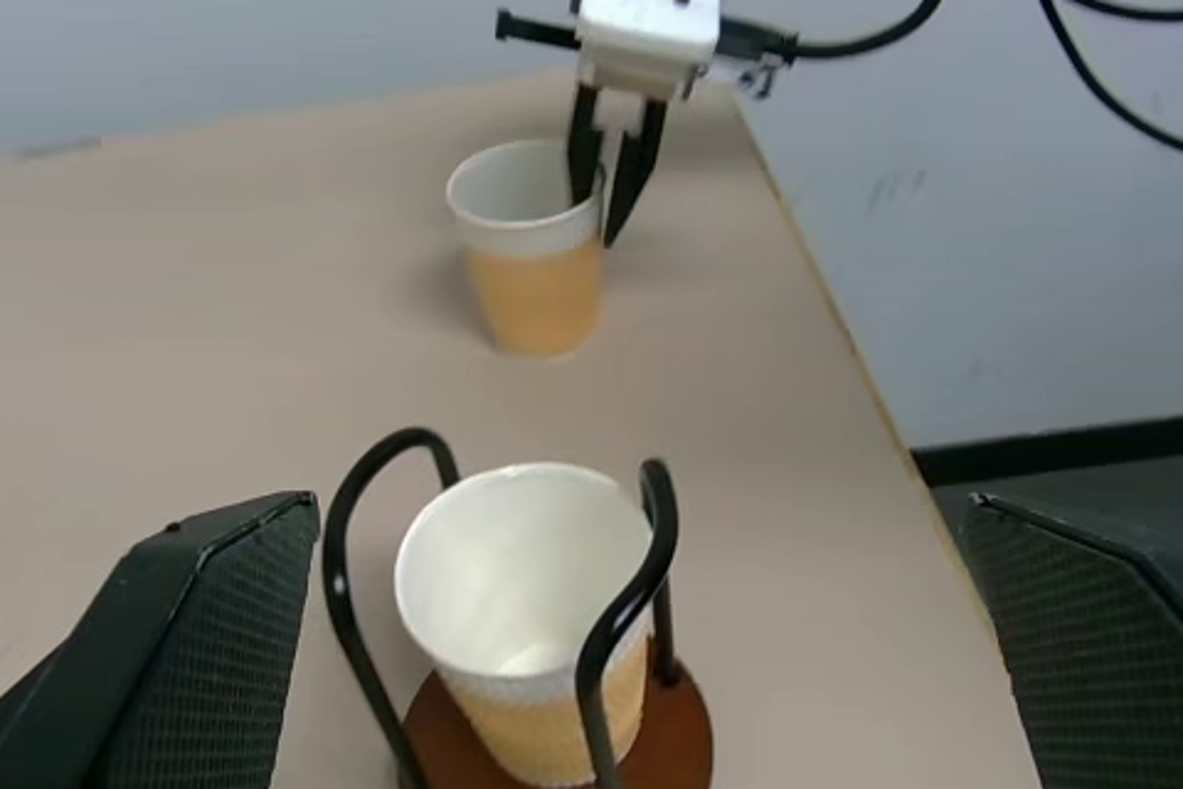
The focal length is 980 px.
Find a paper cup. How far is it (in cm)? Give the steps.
Position in the image: (531, 247)
Endpoints: (509, 145), (574, 349)
Apparent span = √((574 − 509)² + (349 − 145)²) = 214 px
True span ≈ 10.1 cm
Depth = focal length × true span ÷ apparent span = 980 × 10.1 ÷ 214 = 46.3 cm
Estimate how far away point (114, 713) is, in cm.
6.2
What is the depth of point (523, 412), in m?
0.447
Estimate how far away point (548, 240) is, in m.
0.423
